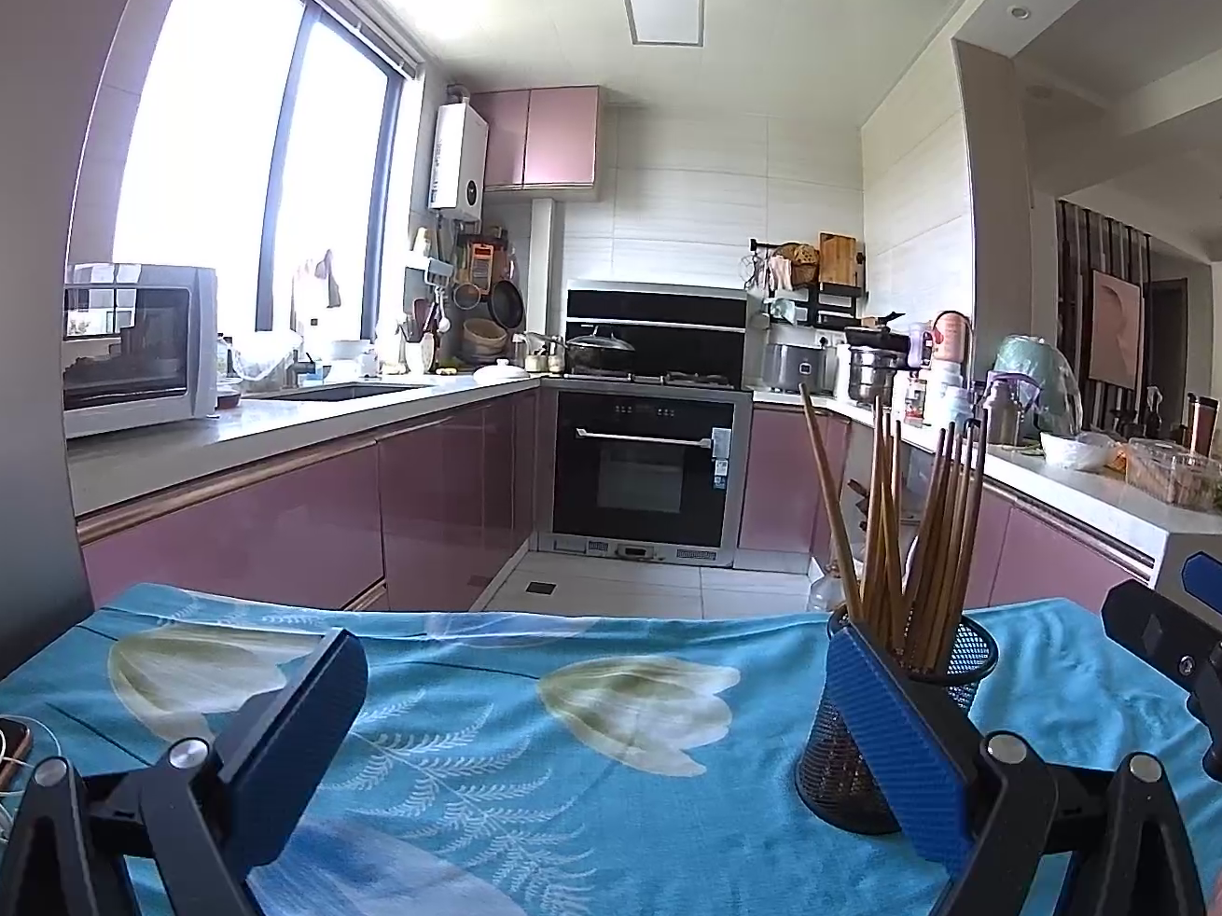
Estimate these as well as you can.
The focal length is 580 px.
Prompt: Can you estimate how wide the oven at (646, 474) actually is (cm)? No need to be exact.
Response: My estimate is 82 cm.

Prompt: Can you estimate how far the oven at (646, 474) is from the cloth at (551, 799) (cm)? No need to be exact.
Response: Looks like 225 cm.

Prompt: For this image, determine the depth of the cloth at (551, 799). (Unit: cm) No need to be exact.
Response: Close to 25 cm.

